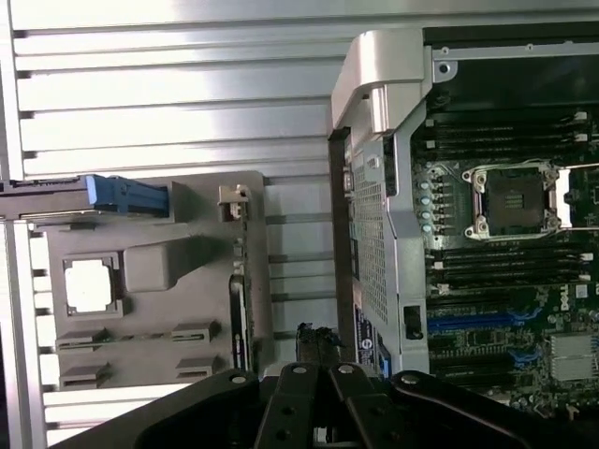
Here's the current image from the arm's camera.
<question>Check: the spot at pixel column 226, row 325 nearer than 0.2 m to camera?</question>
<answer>No.</answer>
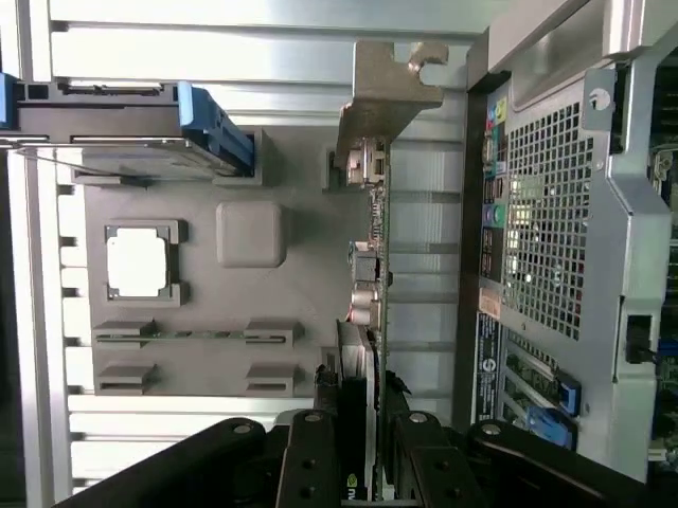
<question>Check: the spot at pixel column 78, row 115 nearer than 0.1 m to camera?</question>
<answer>No.</answer>
